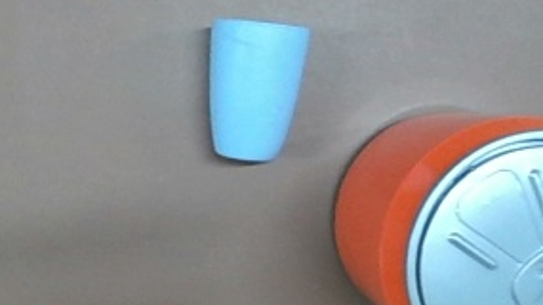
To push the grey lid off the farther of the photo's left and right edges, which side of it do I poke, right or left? right
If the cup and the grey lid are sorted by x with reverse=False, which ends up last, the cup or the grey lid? the grey lid
